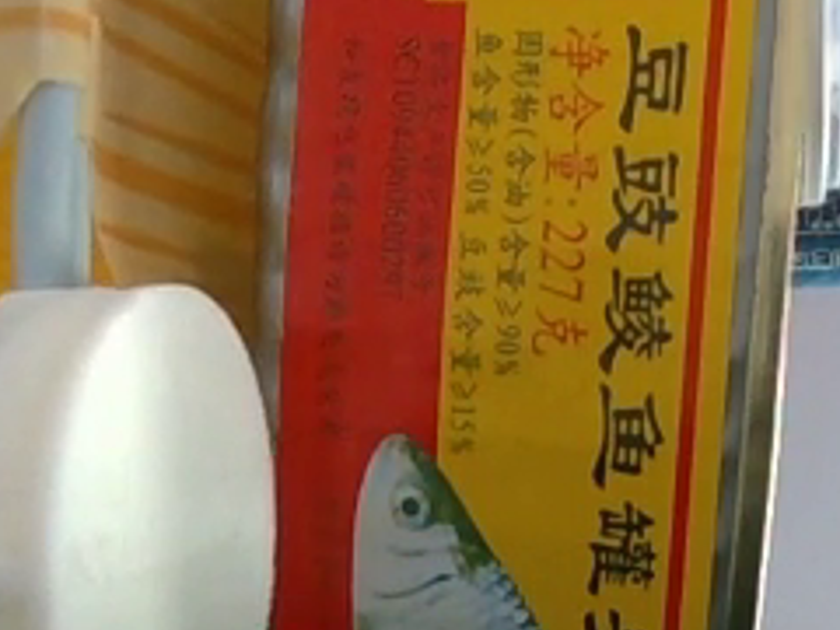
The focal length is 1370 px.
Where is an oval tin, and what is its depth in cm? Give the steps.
Position in the image: (544, 89)
Edges: (263, 266), (786, 311)
Size in pixels = sqrt((786 - 263)**2 + (311 - 266)**2) = 525 px
Actual size ~ 4.1 cm
Distance from the camera = focal length * actual size / size in pixels = 1370 * 4.1 / 525 = 10.7 cm
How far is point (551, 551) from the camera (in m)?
0.106
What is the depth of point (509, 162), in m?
0.102
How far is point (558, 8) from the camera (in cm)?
10.1
